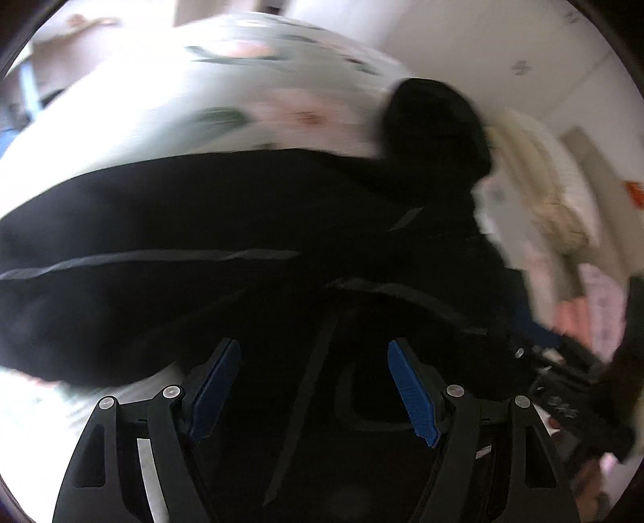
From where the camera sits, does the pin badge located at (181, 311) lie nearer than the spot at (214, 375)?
I can't see the pin badge here.
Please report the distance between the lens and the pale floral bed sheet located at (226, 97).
Around 30.0 cm.
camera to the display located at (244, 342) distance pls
This image doesn't seem to have a display in it.
